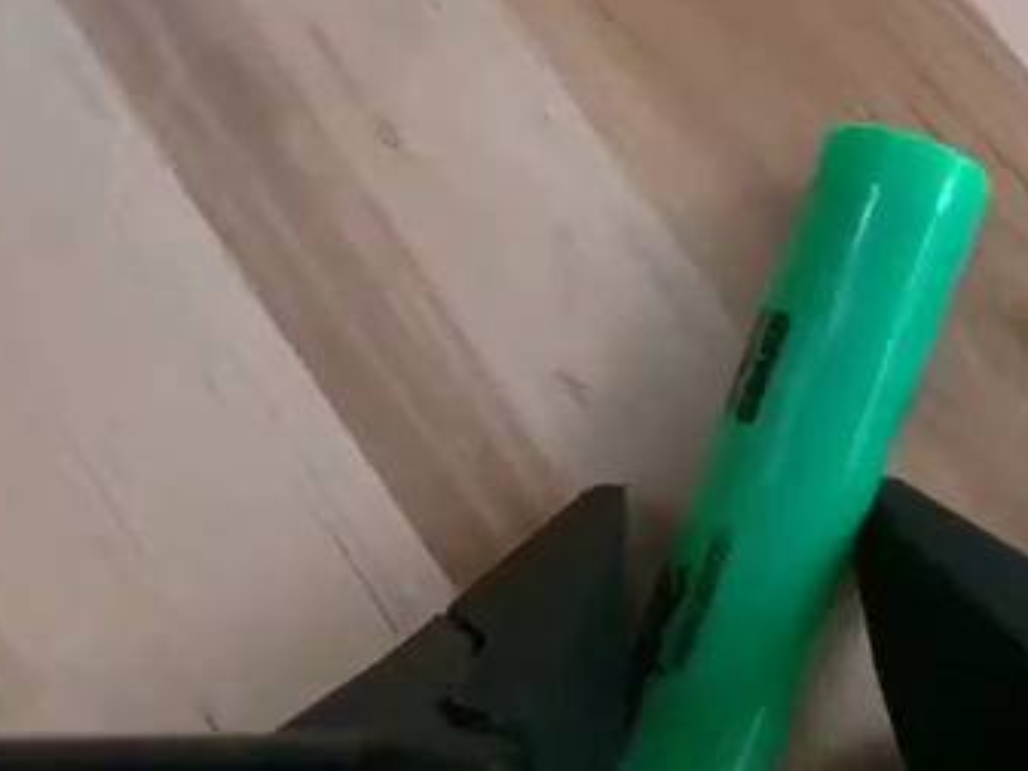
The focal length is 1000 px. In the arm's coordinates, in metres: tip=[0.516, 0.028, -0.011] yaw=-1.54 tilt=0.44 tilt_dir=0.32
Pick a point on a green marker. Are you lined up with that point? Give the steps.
Green marker: pixel (803, 463)
Spot straight below the gripper: (757, 522)
Error right in the picture ≈ 0.004 m
Error up in the picture ≈ 0.007 m
Picture right, in the arm's axes = (cos(yaw), sin(yaw)) = (cos(-1.54), sin(-1.54)) = (0.031, -1.000)
Picture up, in the arm's axes = (-sin(yaw), cos(yaw)) = (1.000, 0.031)
Move = error right * picture right + error up * picture up = 0.004 * (0.031, -1.000) + 0.007 * (1.000, 0.031) = (0.007, -0.004) m
Target = tip + move = (0.516, 0.028) + (0.007, -0.004) = (0.523, 0.024) m
Length of the move = sqrt(0.007^2 + (-0.004)^2) = 0.008 m
Lined up (within 0.02 m)? 0.008 < 0.02, so yes
